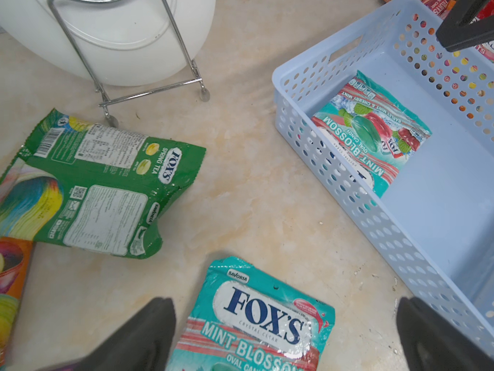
Operator: If something struck the green bag near (85, 190) on its left as seen in the photo, would the green bag near (85, 190) move toward the middle or the edge of the frame?
Robot: the middle
Operator: If I poke the green bag near (85, 190) on its left side, will it slide toward the centre of the photo?
Robot: yes
